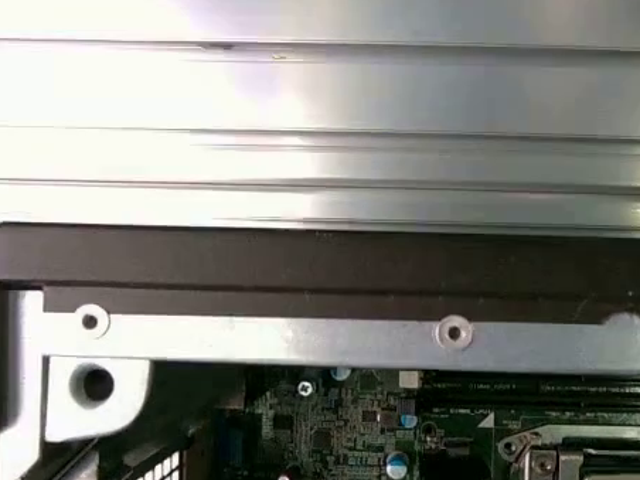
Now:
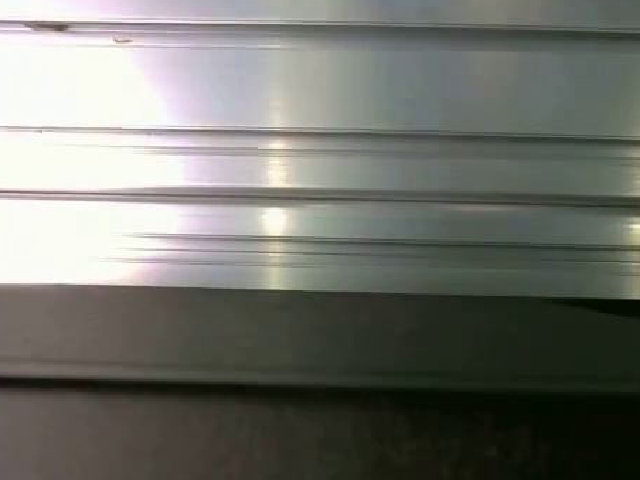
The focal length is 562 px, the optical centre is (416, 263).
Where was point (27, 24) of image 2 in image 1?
[200, 44]
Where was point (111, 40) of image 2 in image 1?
[269, 57]
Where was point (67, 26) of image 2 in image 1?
[233, 45]
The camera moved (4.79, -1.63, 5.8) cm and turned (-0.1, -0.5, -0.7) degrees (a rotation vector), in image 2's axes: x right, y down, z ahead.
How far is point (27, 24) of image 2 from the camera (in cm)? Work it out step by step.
Same point in image 1: (200, 44)
Lens distortion: small
Without the rotation = (200, 44) rotated by (0.1, 0.5, 0.7) degrees = (208, 41)
Shift in x = 208 - 27 = 181 px
Pixels from centre = 208 - 416 = -208 px
Depth = (focal length * move right - pixels from centre * move ahead) / shift = (562 * 4.79 - (-208) * 5.8) / 181 = (2691.98 - (-1206.4)) / 181 = 3898.38 / 181 = 21.5 cm
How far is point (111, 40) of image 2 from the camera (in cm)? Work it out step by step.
Same point in image 1: (269, 57)
Lens distortion: small
Without the rotation = (269, 57) rotated by (0.1, 0.5, 0.7) degrees = (277, 55)
Shift in x = 277 - 111 = 166 px
Pixels from centre = 277 - 416 = -139 px
Depth = (focal length * move right - pixels from centre * move ahead) / shift = (562 * 4.79 - (-139) * 5.8) / 166 = (2691.98 - (-806.2)) / 166 = 3498.18 / 166 = 21.1 cm
